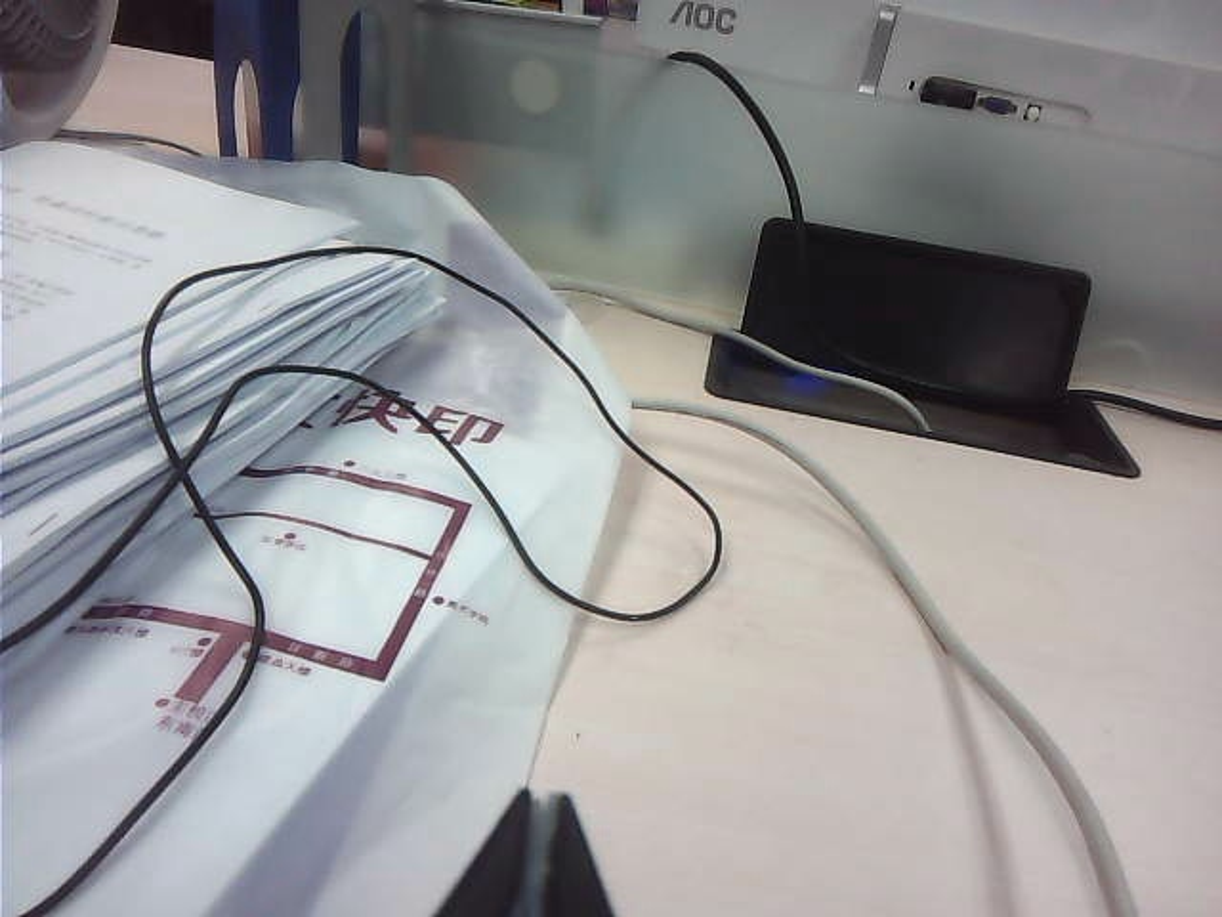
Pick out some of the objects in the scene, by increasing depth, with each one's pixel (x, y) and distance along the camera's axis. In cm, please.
white plastic bag: [396, 705]; 27.5 cm
grey cable: [1102, 851]; 28.5 cm
stack of paper: [92, 241]; 38.1 cm
blue plastic object: [260, 33]; 47.8 cm
black cable: [701, 60]; 58.2 cm
grey cable: [560, 283]; 66.6 cm

